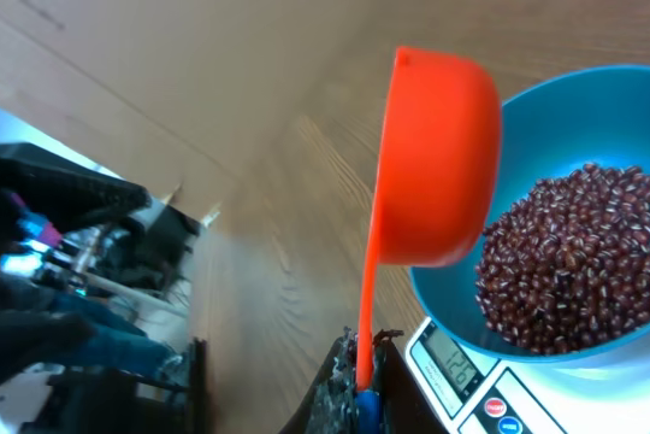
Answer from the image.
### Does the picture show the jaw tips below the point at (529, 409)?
No.

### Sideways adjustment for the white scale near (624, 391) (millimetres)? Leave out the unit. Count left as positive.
-128

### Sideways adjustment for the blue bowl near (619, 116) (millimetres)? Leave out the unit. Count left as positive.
-141

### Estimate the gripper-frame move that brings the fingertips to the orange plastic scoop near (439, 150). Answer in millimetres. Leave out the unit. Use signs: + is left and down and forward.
-17, -45, 24

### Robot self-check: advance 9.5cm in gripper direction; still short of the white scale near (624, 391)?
No.

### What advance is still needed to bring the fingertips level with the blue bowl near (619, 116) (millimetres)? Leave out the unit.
158

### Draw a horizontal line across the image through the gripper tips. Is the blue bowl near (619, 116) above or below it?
Above.

